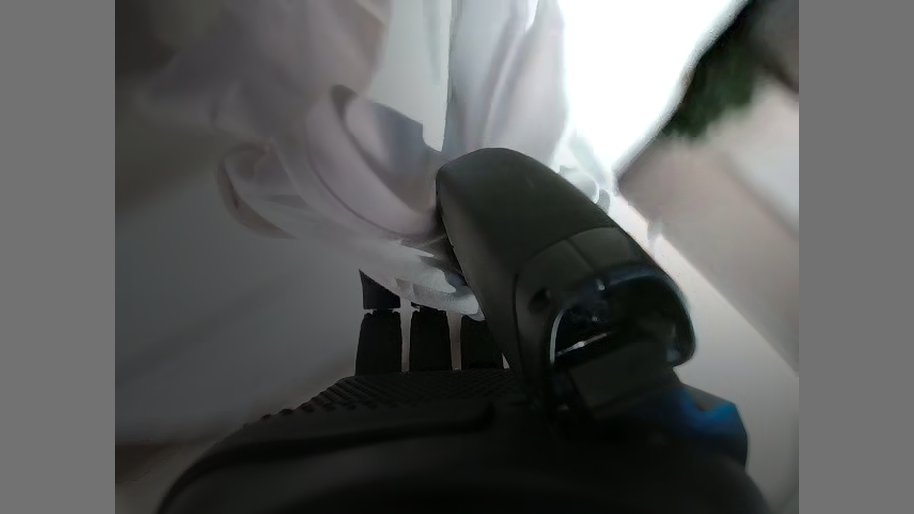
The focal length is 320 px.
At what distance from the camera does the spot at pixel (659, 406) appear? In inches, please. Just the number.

1.8

